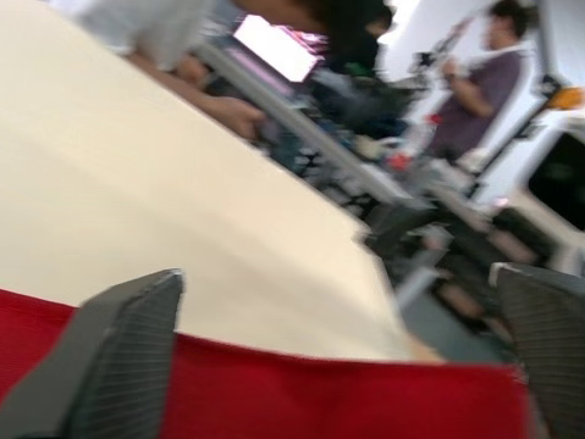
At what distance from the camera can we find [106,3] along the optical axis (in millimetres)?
658

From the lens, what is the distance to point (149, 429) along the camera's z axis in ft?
0.263

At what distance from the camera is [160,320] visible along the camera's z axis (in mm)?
89

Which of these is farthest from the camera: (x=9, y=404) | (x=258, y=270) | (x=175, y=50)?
(x=175, y=50)

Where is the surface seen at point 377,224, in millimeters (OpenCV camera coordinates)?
(41, 3, 229)

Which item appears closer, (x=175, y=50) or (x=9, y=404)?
(x=9, y=404)

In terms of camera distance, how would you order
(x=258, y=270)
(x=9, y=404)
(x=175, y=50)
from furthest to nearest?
(x=175, y=50) → (x=258, y=270) → (x=9, y=404)

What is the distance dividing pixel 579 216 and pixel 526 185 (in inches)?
1.09

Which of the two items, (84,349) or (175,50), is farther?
(175,50)

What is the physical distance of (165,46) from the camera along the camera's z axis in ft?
2.690

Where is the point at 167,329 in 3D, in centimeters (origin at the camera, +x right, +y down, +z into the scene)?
(-2.5, 2.2, 9.5)

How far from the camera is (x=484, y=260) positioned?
228 millimetres

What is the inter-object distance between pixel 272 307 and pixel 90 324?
0.253 m

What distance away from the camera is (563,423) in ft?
0.256

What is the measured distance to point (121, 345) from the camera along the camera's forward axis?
6.9 cm

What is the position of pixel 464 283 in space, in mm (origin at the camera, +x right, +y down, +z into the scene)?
(83, 31, 229)

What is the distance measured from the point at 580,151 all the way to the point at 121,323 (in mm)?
209

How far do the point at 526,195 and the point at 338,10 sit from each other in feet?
2.275

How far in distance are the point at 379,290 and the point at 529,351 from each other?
391 mm

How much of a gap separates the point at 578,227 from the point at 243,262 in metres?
0.209

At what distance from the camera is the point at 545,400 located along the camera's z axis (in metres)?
0.085

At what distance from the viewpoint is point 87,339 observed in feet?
0.220
